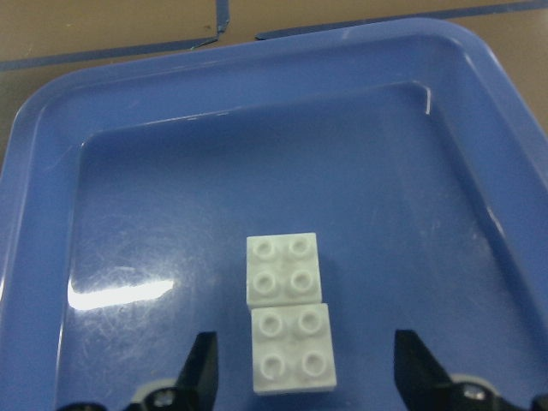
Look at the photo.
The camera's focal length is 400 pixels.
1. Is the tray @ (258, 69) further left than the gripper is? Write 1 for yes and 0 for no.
1
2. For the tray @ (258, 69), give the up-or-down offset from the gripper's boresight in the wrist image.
Up by 0.129m.
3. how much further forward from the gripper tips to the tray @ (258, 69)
0.091m.
